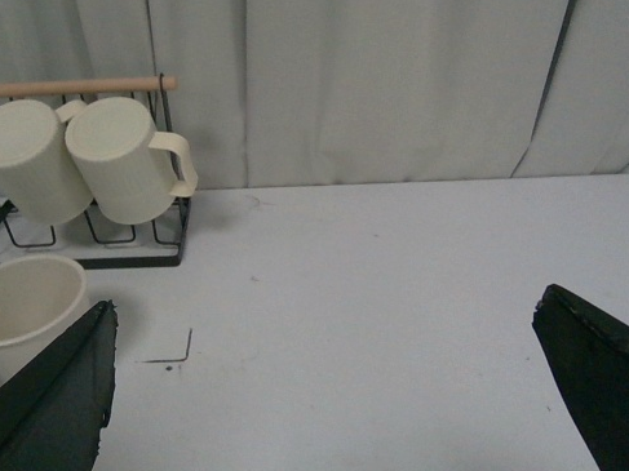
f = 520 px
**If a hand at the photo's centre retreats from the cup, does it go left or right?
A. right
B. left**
A. right

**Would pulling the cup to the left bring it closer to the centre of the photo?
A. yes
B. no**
B. no

